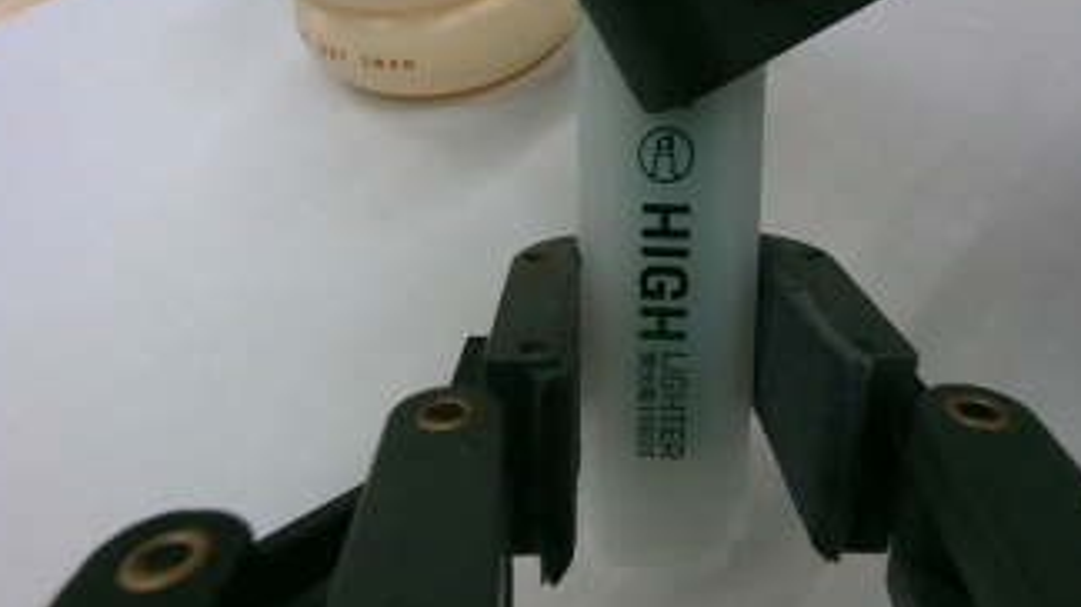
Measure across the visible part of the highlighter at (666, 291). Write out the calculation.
Actual size: about 2.3 cm
Opposite edges: (582, 291), (755, 291)
Apparent size = 755 - 582 = 173 px
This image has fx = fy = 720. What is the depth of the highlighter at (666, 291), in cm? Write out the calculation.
Distance from the camera = focal length * actual size / apparent size = 720 * 2.3 / 173 = 9.6 cm
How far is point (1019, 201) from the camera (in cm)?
19.5
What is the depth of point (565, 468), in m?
0.075
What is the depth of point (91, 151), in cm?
25.2
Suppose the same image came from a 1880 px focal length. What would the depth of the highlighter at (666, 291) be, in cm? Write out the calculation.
Distance from the camera = focal length * actual size / apparent size = 1880 * 2.3 / 173 = 25.0 cm
